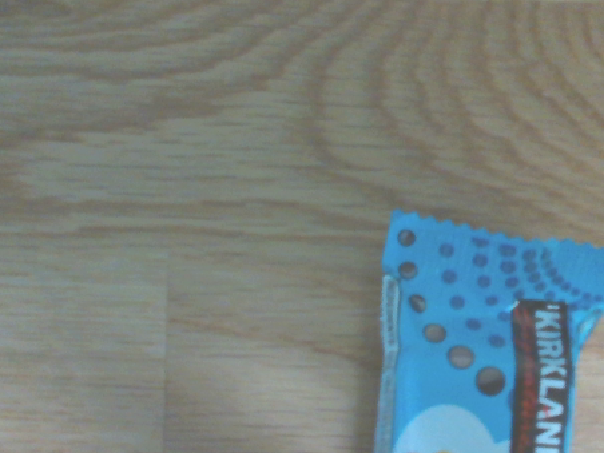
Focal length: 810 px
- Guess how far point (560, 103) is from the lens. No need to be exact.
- 6 inches
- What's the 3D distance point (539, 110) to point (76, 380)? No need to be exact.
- 4 inches
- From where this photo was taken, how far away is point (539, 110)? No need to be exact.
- 6 inches
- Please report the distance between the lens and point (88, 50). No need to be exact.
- 6 inches
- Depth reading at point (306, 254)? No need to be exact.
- 6 inches
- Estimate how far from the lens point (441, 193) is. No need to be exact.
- 6 inches
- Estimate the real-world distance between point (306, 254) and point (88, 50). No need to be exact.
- 2 inches
